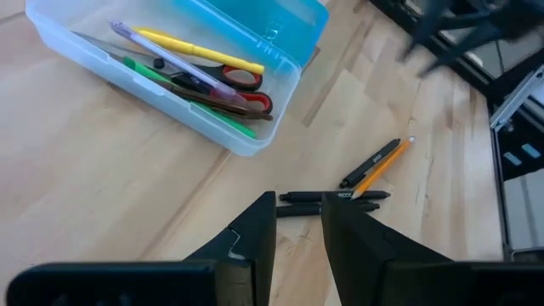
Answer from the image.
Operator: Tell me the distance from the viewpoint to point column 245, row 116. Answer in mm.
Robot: 270 millimetres
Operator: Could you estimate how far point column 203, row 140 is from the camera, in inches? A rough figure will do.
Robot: 10 inches
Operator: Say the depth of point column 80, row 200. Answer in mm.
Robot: 198 millimetres
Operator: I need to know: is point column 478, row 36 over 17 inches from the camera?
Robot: No
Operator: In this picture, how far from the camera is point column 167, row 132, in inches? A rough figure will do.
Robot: 10 inches
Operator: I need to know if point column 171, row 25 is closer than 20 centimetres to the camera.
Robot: No
